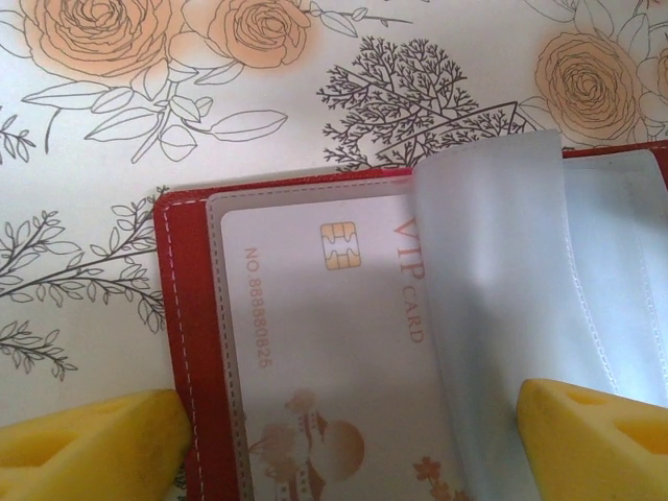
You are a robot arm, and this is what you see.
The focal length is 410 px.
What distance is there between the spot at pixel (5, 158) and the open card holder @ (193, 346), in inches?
Looks like 2.5 in.

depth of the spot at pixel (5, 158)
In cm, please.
Roughly 9.6 cm from the viewpoint.

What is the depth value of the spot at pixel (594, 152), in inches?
5.0 in, roughly.

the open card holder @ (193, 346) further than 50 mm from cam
Yes

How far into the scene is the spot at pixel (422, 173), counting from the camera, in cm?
I'd say 10.8 cm.

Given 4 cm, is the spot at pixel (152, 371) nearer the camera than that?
No

